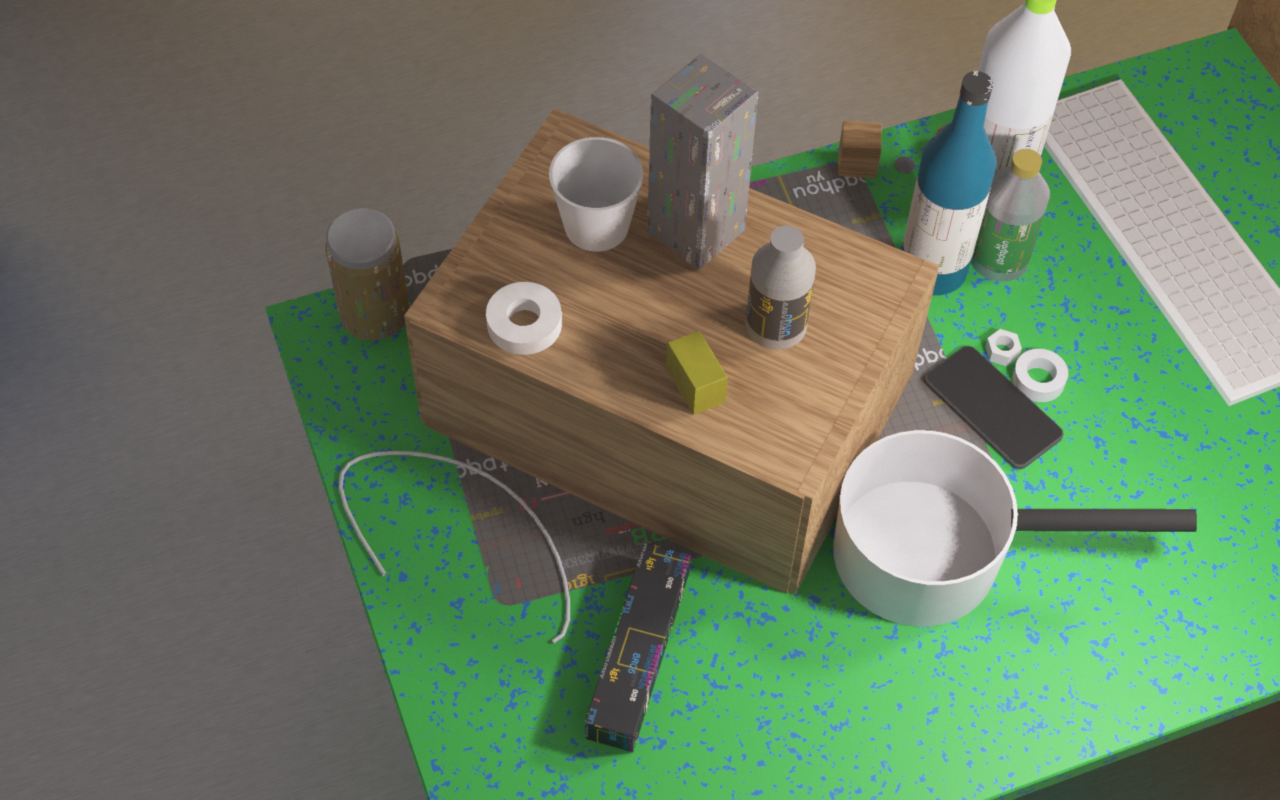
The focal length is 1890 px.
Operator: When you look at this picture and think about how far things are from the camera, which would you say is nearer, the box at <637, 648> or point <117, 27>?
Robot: box at <637, 648>
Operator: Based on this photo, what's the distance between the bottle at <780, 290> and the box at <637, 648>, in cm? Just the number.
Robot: 37
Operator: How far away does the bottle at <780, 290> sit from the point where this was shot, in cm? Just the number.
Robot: 172
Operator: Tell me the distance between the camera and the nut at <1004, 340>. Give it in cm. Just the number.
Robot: 203
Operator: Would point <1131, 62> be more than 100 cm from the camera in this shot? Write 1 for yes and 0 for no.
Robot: 1
